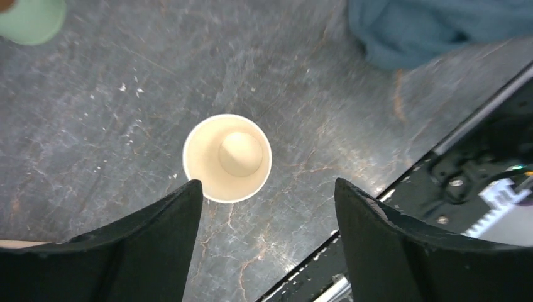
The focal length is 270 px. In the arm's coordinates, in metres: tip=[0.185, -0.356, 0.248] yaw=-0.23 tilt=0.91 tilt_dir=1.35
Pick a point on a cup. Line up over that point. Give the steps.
Cup: pixel (234, 153)
Going straight down, the gripper lands at: (270, 173)
Offset right in the image ≈ -0.051 m
Offset up in the image ≈ 0.021 m
Image right, in the arm's axes = (cos(yaw), sin(yaw)) = (cos(-0.23), sin(-0.23)) = (0.974, -0.228)
Image up, in the arm's axes = (-sin(yaw), cos(yaw)) = (0.228, 0.974)
Move = offset right × image right + offset up × image up = -0.051 × (0.974, -0.228) + 0.021 × (0.228, 0.974) = (-0.045, 0.032) m
Goal = tip + move = (0.185, -0.356) + (-0.045, 0.032) = (0.140, -0.324) m
Distance to move = √((-0.045)² + 0.032²) = 0.055 m
Lined up to begin with (within 0.02 m)? 0.055 ≥ 0.02, so no
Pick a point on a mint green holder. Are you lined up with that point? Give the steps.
Mint green holder: pixel (32, 20)
Going straight down, the gripper lands at: (270, 173)
Offset right in the image ≈ -0.305 m
Offset up in the image ≈ 0.194 m
Image right, in the arm's axes = (cos(yaw), sin(yaw)) = (cos(-0.23), sin(-0.23)) = (0.974, -0.228)
Image up, in the arm's axes = (-sin(yaw), cos(yaw)) = (0.228, 0.974)
Move = offset right × image right + offset up × image up = -0.305 × (0.974, -0.228) + 0.194 × (0.228, 0.974) = (-0.253, 0.258) m
Goal = tip + move = (0.185, -0.356) + (-0.253, 0.258) = (-0.068, -0.098) m
Distance to move = √((-0.253)² + 0.258²) = 0.361 m
Lined up (within 0.02 m)? 0.361 ≥ 0.02, so no
